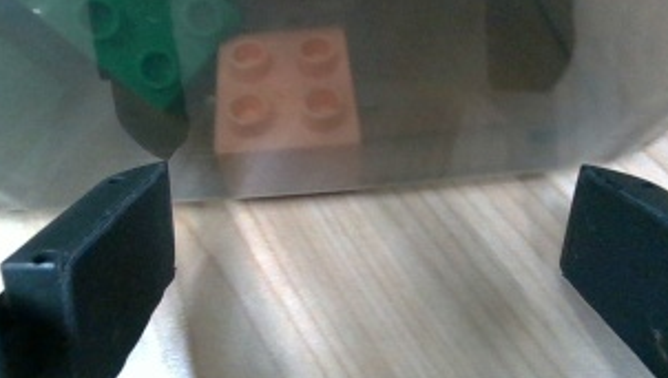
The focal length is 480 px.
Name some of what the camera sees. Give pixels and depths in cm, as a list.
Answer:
- pink brick (288, 91): 7.5 cm
- green brick (144, 14): 6.9 cm

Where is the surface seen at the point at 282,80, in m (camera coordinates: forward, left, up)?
(0.073, 0.008, 0.017)

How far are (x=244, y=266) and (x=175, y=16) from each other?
0.192 ft

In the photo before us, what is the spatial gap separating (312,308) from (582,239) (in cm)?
5.5

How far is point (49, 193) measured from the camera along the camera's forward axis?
94 millimetres

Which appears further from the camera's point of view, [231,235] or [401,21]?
[231,235]

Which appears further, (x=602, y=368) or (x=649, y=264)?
(x=602, y=368)

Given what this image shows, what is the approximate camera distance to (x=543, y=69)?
89 mm

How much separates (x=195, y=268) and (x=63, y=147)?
0.133 feet

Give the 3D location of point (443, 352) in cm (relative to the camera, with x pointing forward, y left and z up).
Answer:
(10.3, -2.3, -3.4)

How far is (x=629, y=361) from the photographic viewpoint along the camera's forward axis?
0.338 feet

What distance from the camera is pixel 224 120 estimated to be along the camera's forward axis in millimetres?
80

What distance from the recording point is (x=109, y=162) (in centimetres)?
8.7

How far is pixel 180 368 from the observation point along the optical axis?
99 millimetres

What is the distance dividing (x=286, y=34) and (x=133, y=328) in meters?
0.051

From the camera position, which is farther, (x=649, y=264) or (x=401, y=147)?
(x=401, y=147)

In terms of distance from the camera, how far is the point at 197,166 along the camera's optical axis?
3.56 inches

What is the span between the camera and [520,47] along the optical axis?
0.083 metres
